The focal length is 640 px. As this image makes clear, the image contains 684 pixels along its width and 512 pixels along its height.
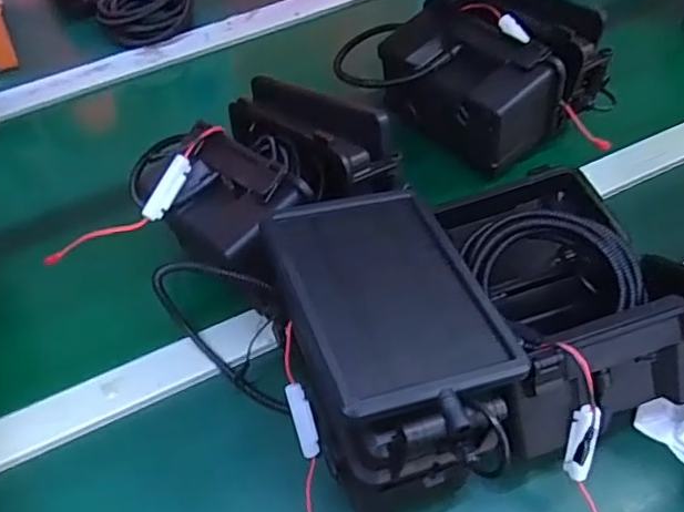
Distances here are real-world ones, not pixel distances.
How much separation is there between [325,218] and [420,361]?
122mm

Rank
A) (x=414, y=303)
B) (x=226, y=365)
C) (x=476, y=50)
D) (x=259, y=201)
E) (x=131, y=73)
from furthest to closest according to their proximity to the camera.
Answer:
(x=131, y=73) > (x=476, y=50) > (x=226, y=365) > (x=259, y=201) > (x=414, y=303)

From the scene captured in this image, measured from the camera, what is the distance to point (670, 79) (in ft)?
2.82

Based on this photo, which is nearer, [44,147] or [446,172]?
[446,172]

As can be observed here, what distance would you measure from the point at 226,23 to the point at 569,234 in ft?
1.82

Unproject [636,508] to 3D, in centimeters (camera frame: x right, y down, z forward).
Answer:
(20.0, 17.2, 43.6)

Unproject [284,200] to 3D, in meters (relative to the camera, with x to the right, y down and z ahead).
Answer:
(-0.043, -0.040, 0.471)

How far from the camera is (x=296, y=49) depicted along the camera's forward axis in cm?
106.1

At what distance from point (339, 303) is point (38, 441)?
274 mm

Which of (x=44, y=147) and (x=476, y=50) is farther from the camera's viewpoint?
(x=44, y=147)

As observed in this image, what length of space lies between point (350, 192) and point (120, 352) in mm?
370

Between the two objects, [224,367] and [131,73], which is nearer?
[224,367]

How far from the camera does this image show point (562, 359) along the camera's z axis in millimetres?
404

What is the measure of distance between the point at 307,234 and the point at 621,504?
0.28 m

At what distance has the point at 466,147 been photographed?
0.64m

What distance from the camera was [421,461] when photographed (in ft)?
1.24

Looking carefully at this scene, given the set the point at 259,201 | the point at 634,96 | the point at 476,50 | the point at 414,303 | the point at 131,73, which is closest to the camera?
the point at 414,303

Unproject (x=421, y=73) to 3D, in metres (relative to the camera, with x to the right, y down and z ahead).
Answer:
(0.076, -0.176, 0.649)

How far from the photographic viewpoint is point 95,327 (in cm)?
69.4

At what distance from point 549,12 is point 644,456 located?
0.41 metres

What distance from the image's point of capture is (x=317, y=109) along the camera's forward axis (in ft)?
1.81

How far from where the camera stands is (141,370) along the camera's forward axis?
0.52 m

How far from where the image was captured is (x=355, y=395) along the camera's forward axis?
0.34m
